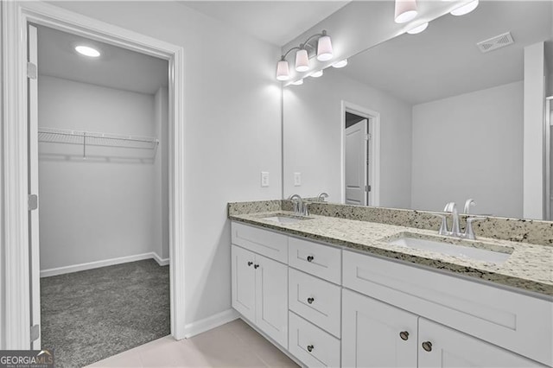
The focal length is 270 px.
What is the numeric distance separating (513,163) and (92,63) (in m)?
3.57

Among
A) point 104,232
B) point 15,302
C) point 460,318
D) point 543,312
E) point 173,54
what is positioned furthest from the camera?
point 104,232

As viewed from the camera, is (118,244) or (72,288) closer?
(72,288)

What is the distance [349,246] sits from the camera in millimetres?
1229

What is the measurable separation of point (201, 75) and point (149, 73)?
4.72 feet

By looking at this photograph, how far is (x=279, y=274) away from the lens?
1648 millimetres

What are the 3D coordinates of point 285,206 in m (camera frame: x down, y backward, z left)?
(0.20, -2.45, -0.08)

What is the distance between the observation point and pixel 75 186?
10.8ft

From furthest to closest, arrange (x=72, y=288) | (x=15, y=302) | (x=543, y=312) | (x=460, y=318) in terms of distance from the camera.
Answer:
(x=72, y=288), (x=15, y=302), (x=460, y=318), (x=543, y=312)

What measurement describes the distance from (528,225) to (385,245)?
0.68 m

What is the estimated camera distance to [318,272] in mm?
1389

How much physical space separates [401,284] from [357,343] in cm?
38

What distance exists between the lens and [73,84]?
10.7ft

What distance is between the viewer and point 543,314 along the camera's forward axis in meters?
0.74

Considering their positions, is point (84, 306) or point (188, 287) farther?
point (84, 306)

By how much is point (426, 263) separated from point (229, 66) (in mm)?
1945

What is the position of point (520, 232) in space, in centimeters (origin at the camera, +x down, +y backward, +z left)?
(22, -123, -112)

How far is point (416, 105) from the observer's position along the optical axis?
5.25 ft

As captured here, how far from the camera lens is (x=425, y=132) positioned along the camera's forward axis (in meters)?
1.55

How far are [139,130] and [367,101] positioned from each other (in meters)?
3.17

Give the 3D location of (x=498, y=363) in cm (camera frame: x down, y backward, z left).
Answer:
(54, -81, -67)

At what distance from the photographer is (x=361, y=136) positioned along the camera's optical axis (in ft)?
6.32

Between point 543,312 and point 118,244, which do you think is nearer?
point 543,312
